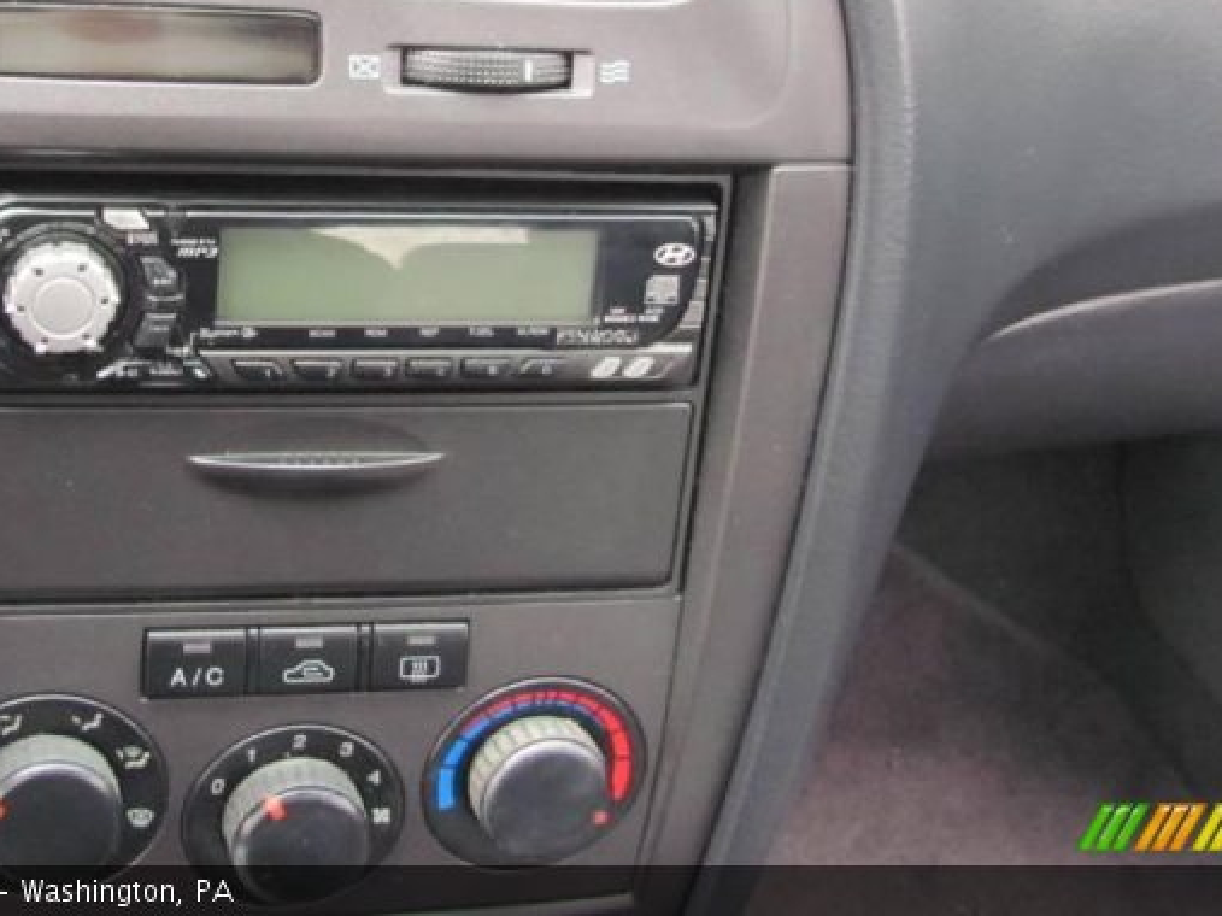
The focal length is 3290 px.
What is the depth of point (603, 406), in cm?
78.5
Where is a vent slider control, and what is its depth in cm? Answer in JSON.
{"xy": [485, 68], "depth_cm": 73.8}
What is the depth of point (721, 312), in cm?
78.4
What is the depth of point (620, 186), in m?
0.76
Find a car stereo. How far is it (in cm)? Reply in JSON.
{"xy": [307, 290], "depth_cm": 75.0}
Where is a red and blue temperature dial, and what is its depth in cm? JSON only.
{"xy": [533, 772], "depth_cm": 80.5}
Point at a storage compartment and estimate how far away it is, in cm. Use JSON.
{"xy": [300, 500], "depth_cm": 78.0}
